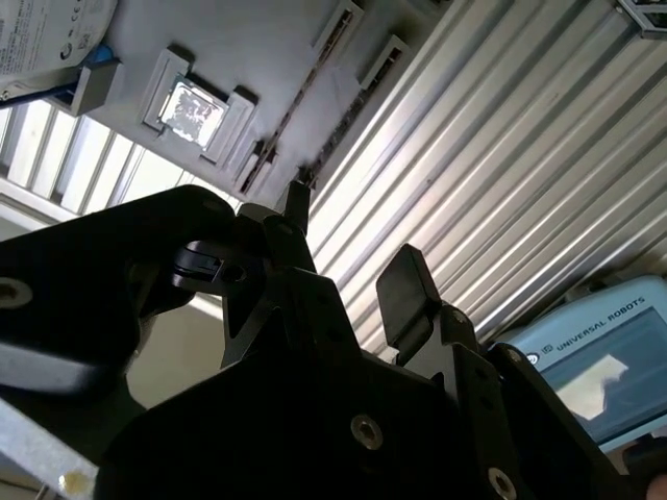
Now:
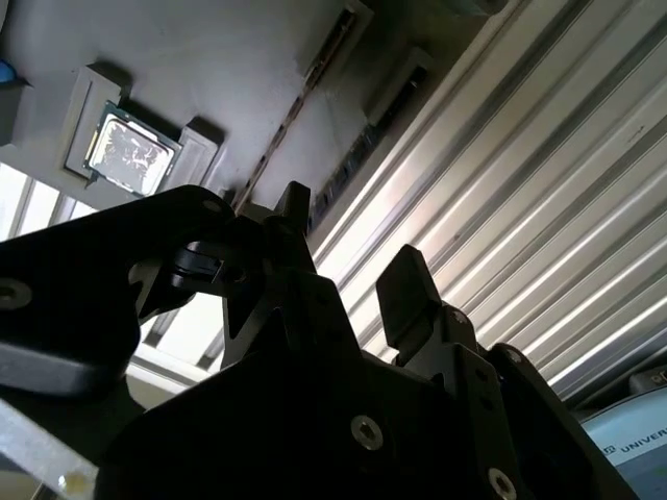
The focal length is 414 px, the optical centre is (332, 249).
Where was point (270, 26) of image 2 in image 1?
[293, 20]
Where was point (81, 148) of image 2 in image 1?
[156, 107]
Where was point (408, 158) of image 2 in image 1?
[390, 116]
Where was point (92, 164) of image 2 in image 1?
[164, 119]
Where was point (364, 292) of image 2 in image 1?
[360, 222]
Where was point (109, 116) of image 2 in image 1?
[179, 83]
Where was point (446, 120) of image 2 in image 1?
[417, 87]
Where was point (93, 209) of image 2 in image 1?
[157, 157]
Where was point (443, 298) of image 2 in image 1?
[420, 228]
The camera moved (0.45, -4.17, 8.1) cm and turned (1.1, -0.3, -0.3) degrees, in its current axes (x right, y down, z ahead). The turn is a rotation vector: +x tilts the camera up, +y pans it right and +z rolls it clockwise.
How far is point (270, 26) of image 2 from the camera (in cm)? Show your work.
Same point in image 1: (293, 20)
Lens distortion: small
With the camera's turn undone = (293, 20) rotated by (-1.1, 0.3, 0.3) degrees = (297, 30)
Shift in x = 297 - 270 = 27 px
Pixels from centre = 297 - 332 = -35 px
Depth = (focal length × move right - pixels from centre × move ahead) / shift = (414 × 0.45 - (-35) × 8.1) / 27 = (186.3 - (-283.5)) / 27 = 469.8 / 27 = 17.4 cm
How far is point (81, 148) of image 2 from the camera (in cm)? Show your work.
Same point in image 1: (156, 107)
Lens distortion: small
With the camera's turn undone = (156, 107) rotated by (-1.1, 0.3, 0.3) degrees = (160, 115)
Shift in x = 160 - 81 = 79 px
Pixels from centre = 160 - 332 = -172 px
Depth = (focal length × move right - pixels from centre × move ahead) / shift = (414 × 0.45 - (-172) × 8.1) / 79 = (186.3 - (-1393.2)) / 79 = 1579.5 / 79 = 20.0 cm
